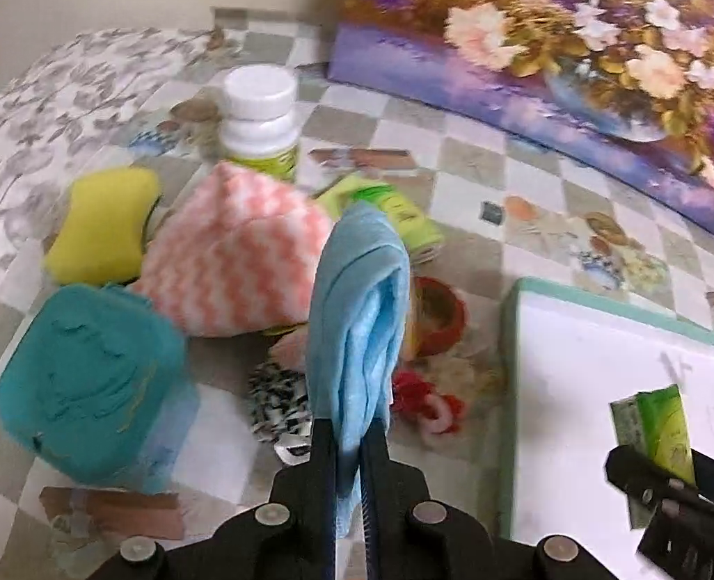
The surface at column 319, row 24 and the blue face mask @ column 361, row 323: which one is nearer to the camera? the blue face mask @ column 361, row 323
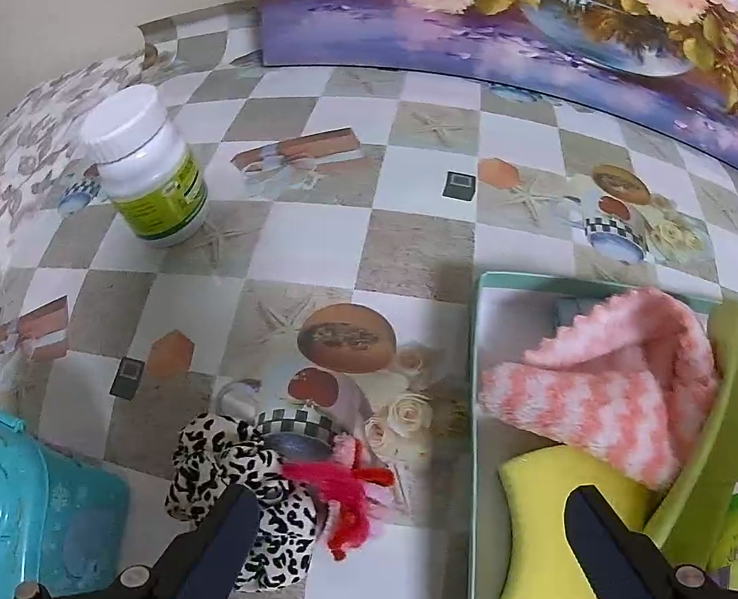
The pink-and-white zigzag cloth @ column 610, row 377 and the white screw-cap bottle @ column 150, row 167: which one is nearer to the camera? the pink-and-white zigzag cloth
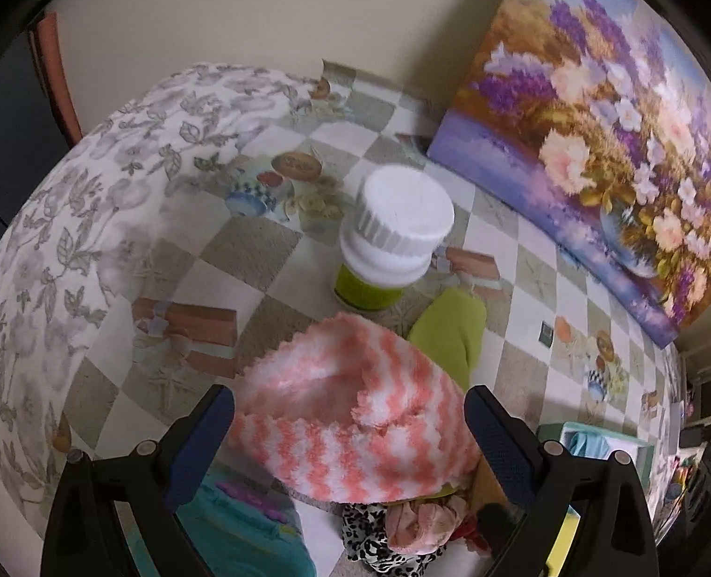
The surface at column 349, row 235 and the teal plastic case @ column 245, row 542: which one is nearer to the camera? the teal plastic case @ column 245, row 542
